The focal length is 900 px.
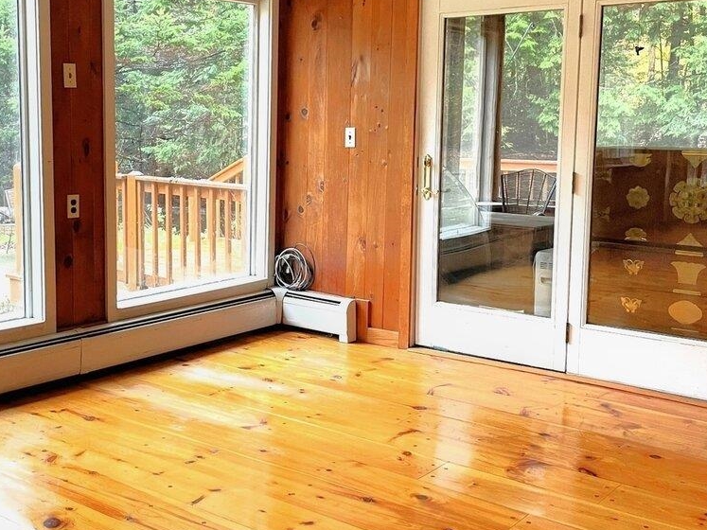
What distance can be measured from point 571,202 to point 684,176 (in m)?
0.56

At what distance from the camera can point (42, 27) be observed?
4226 millimetres

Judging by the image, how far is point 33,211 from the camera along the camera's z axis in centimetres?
435

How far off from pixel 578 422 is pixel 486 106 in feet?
5.91

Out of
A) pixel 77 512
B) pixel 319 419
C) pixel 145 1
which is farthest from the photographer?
pixel 145 1

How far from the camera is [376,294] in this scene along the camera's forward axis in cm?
554

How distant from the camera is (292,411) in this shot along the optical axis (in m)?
4.22

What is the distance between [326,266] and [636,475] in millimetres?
2625

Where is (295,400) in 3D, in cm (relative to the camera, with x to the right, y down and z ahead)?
(-28, 66, 438)

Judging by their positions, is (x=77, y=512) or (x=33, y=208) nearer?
(x=77, y=512)

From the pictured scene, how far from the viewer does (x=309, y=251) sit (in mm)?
5808

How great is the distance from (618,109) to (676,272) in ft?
2.80

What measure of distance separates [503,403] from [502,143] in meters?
1.44

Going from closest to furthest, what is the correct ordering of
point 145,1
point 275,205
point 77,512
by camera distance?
point 77,512 → point 145,1 → point 275,205

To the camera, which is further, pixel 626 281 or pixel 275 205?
pixel 275 205

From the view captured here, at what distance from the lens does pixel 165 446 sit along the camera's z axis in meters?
3.71

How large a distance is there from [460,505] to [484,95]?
2.54m

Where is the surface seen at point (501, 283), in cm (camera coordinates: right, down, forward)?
(82, 10, 510)

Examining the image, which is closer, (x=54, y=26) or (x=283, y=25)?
(x=54, y=26)

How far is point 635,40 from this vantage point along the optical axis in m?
4.53

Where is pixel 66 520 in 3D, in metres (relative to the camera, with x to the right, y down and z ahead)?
(-0.96, 0.86, 2.97)

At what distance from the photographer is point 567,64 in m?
4.70

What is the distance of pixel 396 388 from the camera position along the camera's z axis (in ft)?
15.2
